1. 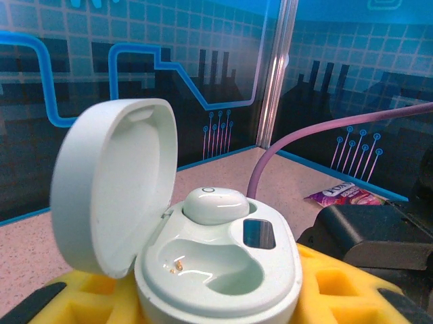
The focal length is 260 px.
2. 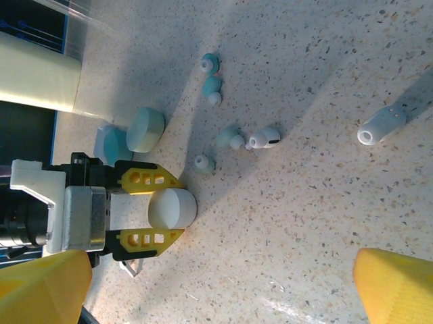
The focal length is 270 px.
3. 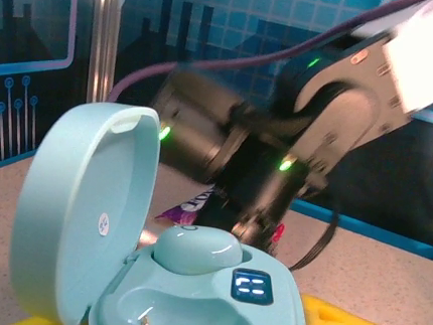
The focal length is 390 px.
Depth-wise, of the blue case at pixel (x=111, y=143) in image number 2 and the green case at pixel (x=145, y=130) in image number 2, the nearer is the green case.
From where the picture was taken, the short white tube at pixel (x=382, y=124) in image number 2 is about fourteen centimetres away.
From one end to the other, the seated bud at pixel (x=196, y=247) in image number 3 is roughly two centimetres.
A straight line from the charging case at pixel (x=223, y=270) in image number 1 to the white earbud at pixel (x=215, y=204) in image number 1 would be two centimetres long.
